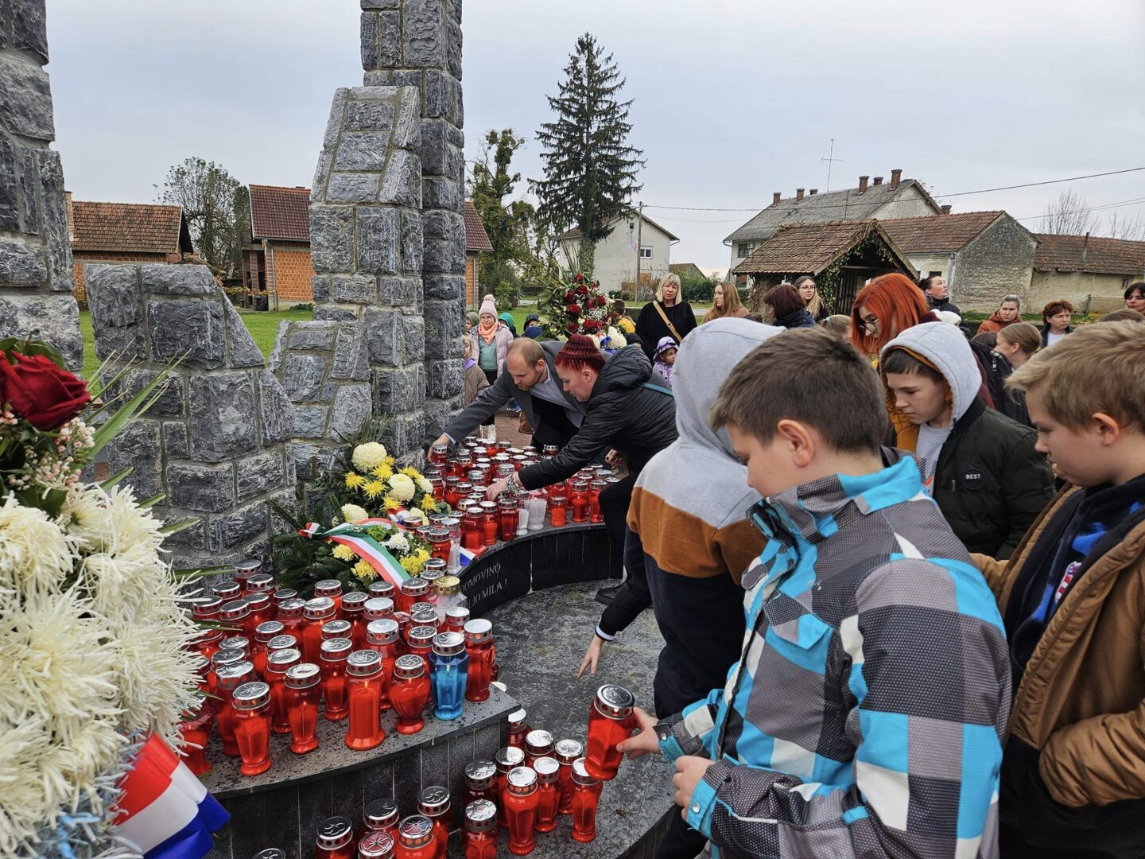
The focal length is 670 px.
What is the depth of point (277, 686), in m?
2.178
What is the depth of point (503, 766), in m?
2.352
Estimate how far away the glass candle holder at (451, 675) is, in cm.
231.1
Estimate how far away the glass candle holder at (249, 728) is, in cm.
201.8
